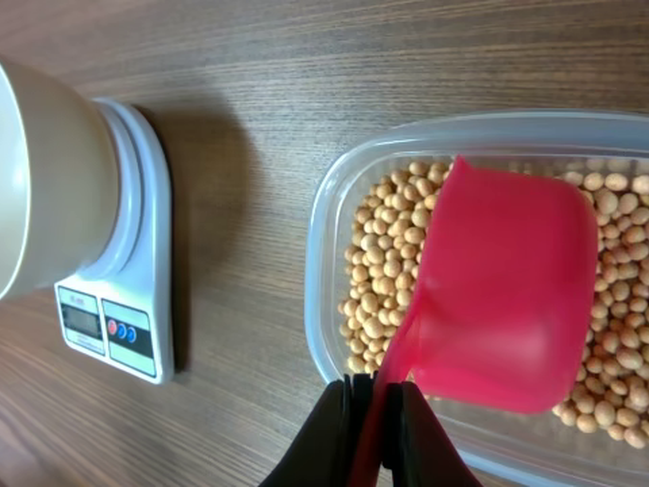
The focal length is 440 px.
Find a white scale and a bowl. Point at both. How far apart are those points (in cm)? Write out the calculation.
White scale: pixel (115, 295), depth ≈ 34.8 cm
Bowl: pixel (31, 164), depth ≈ 24.0 cm
Difference across the image ≈ 8.7 cm
Depth difference = 34.8 - 24.0 = 10.8 cm
Total distance = sqrt(difference across the image^2 + depth difference^2) = sqrt(8.7^2 + 10.8^2) = 13.9 cm
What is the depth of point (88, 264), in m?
0.307
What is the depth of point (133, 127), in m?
0.321
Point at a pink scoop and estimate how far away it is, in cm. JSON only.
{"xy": [511, 276], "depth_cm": 12.8}
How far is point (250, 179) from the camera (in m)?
0.298
